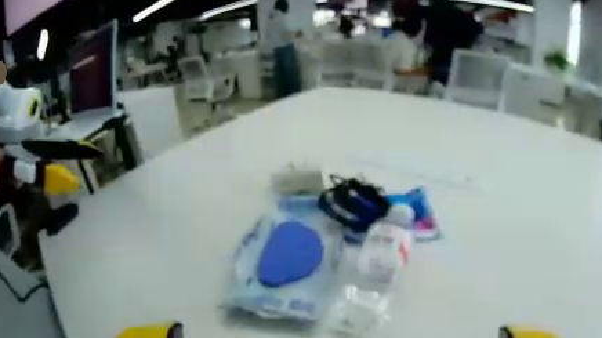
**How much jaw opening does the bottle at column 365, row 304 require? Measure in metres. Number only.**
0.05

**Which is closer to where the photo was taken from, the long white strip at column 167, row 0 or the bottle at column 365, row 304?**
bottle

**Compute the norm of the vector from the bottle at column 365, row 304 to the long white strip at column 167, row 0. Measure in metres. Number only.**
6.46

